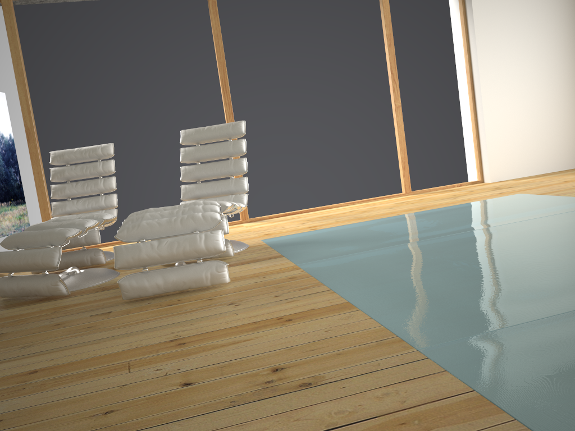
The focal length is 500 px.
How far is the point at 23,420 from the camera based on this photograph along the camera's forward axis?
4.65ft

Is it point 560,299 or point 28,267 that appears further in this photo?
point 28,267

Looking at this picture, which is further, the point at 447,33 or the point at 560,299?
the point at 447,33

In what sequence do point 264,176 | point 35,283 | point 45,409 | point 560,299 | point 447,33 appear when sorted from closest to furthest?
point 45,409 < point 560,299 < point 35,283 < point 264,176 < point 447,33

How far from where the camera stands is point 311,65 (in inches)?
209

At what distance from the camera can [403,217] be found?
4.10 meters

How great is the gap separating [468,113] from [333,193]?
1.88 metres

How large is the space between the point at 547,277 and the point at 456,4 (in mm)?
4524

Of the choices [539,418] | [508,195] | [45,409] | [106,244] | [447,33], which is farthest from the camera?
[447,33]

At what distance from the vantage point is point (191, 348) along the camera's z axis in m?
1.79

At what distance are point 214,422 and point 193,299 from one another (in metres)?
1.23

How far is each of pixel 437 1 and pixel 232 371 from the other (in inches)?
207

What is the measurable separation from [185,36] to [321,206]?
2247mm

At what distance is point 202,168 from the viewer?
3.97 m

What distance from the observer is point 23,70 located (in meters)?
4.63

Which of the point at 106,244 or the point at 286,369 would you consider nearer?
the point at 286,369

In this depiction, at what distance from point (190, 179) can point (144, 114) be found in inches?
50.9

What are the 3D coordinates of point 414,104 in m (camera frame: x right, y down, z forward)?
(1.43, -1.08, 5.61)

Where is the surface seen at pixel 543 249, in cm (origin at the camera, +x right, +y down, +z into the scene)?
(127, 24, 247)

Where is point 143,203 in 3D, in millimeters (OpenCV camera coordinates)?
(-1436, 34, 4964)

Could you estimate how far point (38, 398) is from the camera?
155 centimetres

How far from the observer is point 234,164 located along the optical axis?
12.9 ft

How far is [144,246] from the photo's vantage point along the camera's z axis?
8.33 ft
